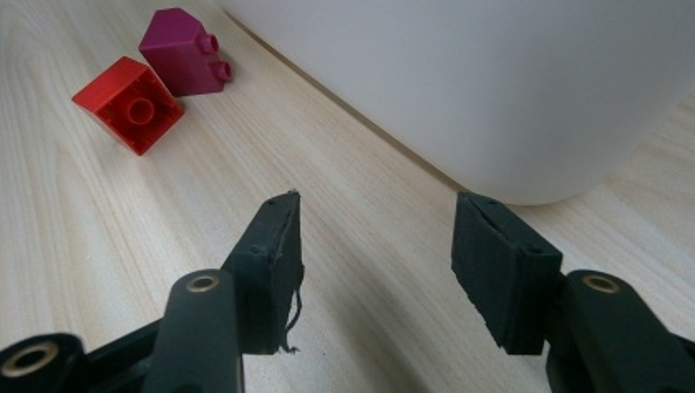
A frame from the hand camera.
Q: Can you see the red brick? Return JSON.
A: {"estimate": true}
Q: What's the 3D distance the magenta brick at pixel [184, 53] to the spot at [73, 271] in centimetres? Return JSON.
A: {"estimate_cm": 10.9}
